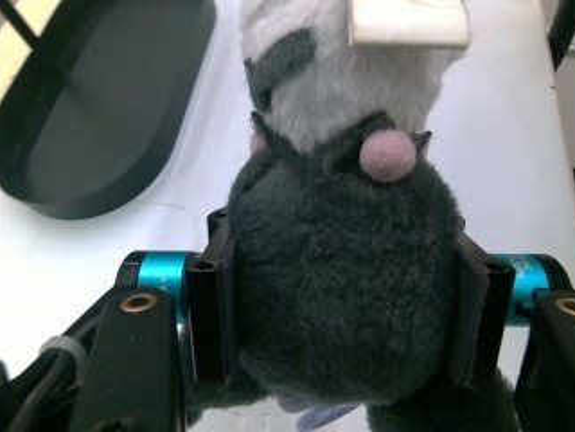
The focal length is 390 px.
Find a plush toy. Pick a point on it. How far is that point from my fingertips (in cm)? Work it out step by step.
Where the fingertips would meet: at (326, 241), depth ~ 11.4 cm
Plush toy: at (347, 220), depth ~ 7.2 cm
Forward = object depth - fingertip depth = 7.2 - 11.4 = -4.2 cm
Right of the fingertips ~ 0.0 cm
Down from the fingertips ~ -0.7 cm
Straight-line distance = sqrt(forward**2 + right**2 + down**2) = sqrt((-4.2)**2 + 0.0**2 + (-0.7)**2) = 4.3 cm
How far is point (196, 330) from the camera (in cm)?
7.5
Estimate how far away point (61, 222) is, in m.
0.313
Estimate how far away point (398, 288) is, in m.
0.071
